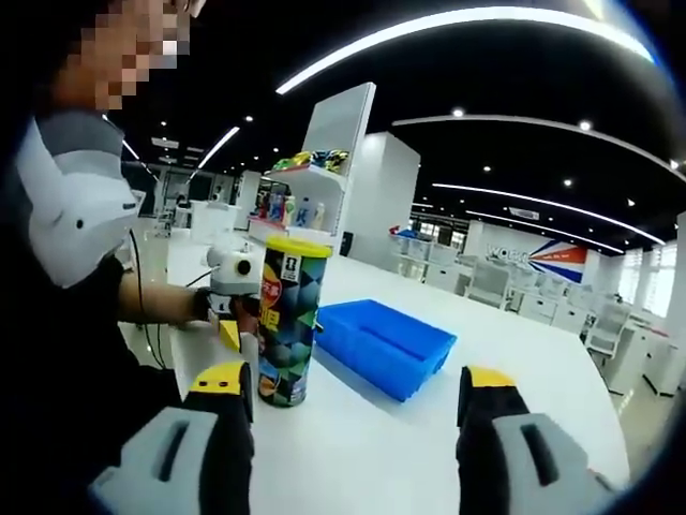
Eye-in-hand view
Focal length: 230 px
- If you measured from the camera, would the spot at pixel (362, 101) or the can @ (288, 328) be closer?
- the can @ (288, 328)
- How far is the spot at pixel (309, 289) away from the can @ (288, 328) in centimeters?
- 4.5 cm
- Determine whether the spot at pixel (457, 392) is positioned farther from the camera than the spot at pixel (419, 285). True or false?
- false
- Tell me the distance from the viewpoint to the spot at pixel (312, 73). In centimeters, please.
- 180.6 cm
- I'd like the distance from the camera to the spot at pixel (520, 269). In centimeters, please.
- 187.6 cm
